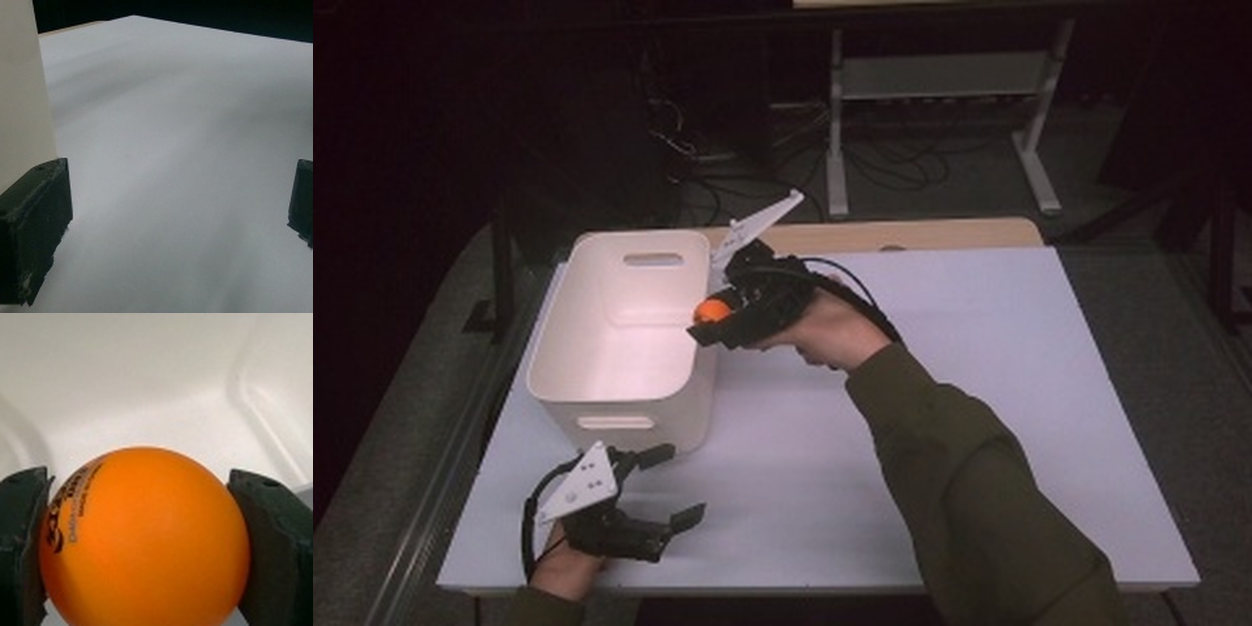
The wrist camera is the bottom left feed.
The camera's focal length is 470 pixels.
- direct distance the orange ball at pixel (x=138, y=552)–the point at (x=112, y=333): 26.6 cm
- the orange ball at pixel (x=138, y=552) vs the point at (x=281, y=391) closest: the orange ball at pixel (x=138, y=552)
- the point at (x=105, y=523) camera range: 6.6 cm
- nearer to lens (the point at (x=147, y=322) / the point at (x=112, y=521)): the point at (x=112, y=521)
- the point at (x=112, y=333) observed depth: 30.9 cm
